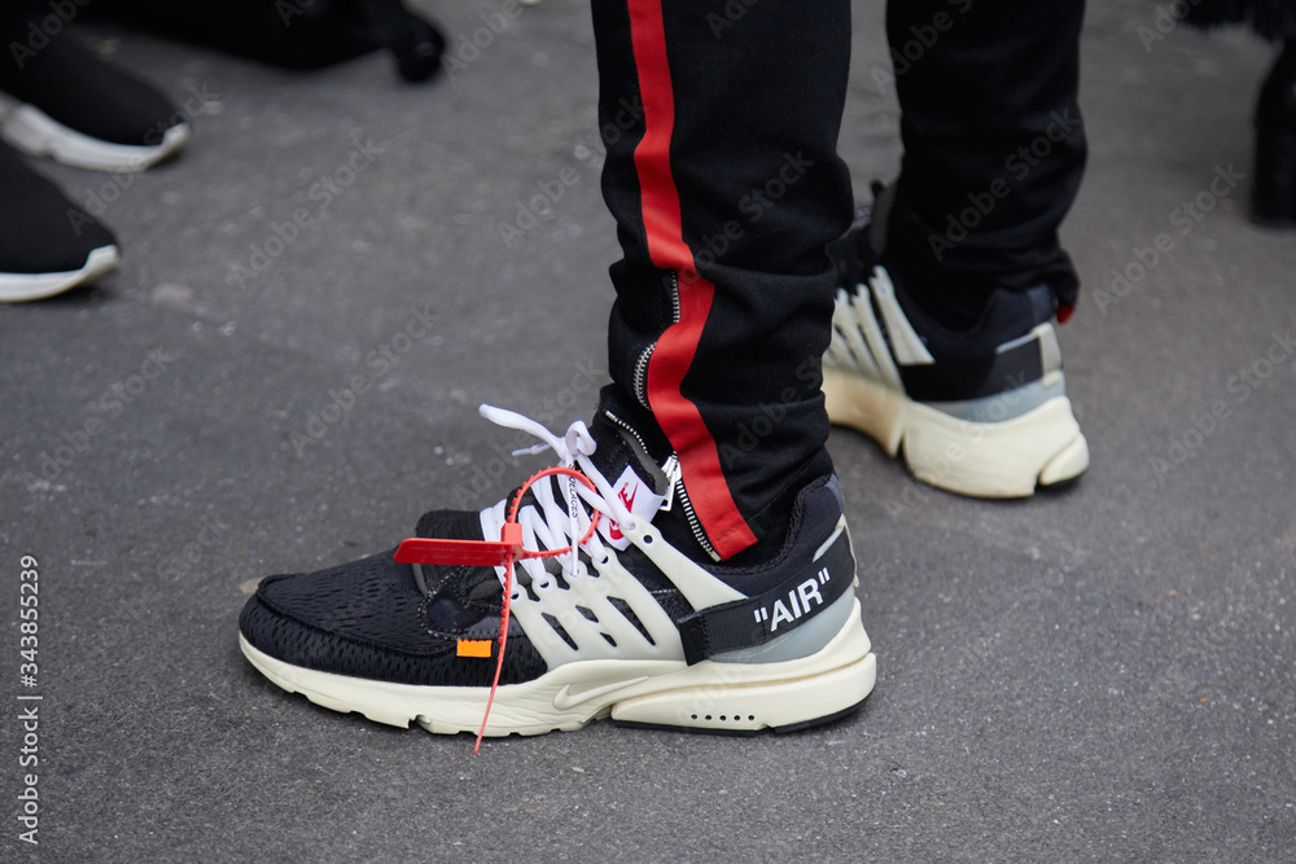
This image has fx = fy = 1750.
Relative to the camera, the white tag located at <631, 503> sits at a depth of eighty-one centimetres.
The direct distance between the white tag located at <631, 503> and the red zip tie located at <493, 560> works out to seven centimetres.
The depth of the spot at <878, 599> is ninety-five centimetres.
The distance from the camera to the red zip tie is eighty-two centimetres.
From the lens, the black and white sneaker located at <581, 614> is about eighty-two centimetres away.
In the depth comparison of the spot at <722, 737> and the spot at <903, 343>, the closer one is the spot at <722, 737>.
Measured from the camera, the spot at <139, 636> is eighty-nine centimetres away.
